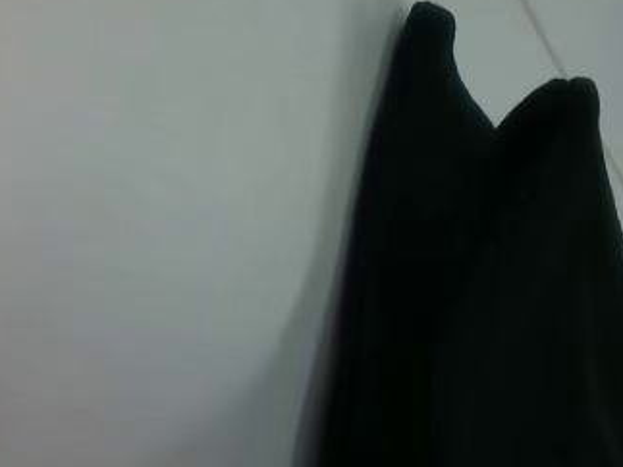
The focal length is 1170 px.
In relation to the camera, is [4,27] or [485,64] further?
[485,64]

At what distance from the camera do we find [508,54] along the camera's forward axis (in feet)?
1.128

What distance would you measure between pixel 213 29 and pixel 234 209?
3.5cm

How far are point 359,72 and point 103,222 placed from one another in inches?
4.01

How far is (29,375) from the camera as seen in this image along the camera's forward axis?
0.515 ft

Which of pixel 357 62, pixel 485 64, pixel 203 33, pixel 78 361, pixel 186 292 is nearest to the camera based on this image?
pixel 78 361

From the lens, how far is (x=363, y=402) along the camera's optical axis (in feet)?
0.728

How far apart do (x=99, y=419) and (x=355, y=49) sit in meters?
0.126

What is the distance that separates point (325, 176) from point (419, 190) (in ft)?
0.101

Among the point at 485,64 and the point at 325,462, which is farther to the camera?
the point at 485,64

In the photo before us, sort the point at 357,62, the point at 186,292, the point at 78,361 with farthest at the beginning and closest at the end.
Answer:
the point at 357,62, the point at 186,292, the point at 78,361

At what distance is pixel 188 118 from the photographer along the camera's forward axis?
0.203 m

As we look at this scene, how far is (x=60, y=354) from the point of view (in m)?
0.163

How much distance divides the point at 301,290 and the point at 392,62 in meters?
0.081

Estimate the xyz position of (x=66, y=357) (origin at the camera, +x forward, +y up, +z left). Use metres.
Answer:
(0.164, -0.017, 0.034)

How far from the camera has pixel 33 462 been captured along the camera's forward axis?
0.154 m

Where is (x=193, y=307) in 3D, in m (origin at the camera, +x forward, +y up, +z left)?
(0.190, -0.012, 0.019)

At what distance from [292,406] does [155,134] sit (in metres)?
0.053

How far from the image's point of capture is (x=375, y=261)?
23.9cm

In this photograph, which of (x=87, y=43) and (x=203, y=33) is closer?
(x=87, y=43)

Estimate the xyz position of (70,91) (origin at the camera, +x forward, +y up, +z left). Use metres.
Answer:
(0.179, 0.022, 0.037)

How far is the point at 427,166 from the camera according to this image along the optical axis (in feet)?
0.872

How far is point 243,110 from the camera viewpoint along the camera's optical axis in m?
0.219
